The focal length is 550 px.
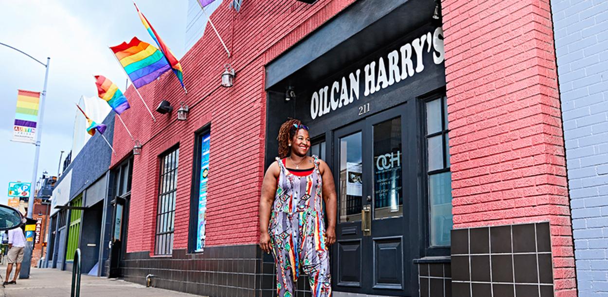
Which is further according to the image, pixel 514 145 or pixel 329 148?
pixel 329 148

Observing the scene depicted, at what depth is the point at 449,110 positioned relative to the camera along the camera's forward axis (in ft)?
15.1

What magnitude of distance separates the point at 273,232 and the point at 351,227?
219 cm

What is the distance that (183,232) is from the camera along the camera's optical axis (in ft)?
33.6

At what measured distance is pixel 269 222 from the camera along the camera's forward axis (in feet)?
14.8

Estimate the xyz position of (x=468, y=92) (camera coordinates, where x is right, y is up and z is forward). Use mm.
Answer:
(1320, 450, 4414)

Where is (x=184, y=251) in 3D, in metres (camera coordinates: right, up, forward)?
(-2.18, -1.88, 10.03)

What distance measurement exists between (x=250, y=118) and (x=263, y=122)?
323 millimetres

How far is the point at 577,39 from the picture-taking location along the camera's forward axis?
12.8 feet

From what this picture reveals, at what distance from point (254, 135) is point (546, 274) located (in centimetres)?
484

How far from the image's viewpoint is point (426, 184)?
5.37 meters

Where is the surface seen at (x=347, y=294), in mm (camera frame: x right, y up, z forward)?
(498, -1671, 6293)

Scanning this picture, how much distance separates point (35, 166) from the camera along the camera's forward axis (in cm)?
1895

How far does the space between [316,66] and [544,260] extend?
3.99 metres

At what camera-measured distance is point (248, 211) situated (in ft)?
25.0

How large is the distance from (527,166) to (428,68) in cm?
191

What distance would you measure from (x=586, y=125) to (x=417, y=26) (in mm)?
2264

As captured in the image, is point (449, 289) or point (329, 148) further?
point (329, 148)

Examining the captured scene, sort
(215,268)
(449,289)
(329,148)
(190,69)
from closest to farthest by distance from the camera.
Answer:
1. (449,289)
2. (329,148)
3. (215,268)
4. (190,69)

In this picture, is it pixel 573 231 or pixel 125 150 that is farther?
pixel 125 150

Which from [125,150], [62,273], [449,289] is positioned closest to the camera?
[449,289]

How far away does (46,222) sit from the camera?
41469 mm

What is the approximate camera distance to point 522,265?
12.2ft
